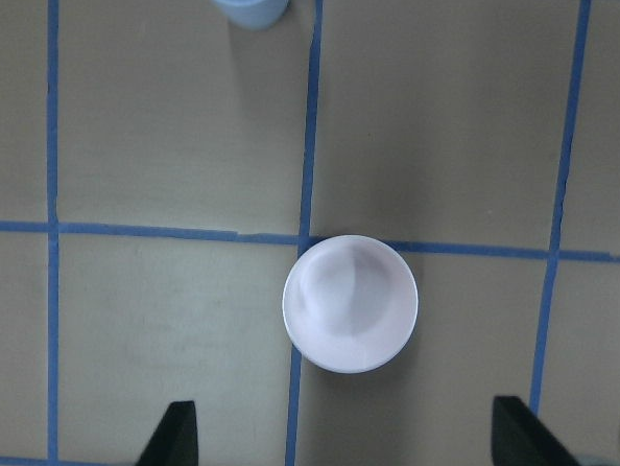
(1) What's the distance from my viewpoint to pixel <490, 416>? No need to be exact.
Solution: about 49 cm
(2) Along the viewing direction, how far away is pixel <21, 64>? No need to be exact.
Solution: about 45 cm
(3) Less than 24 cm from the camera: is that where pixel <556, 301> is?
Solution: nope
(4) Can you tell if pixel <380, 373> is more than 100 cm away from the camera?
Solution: nope
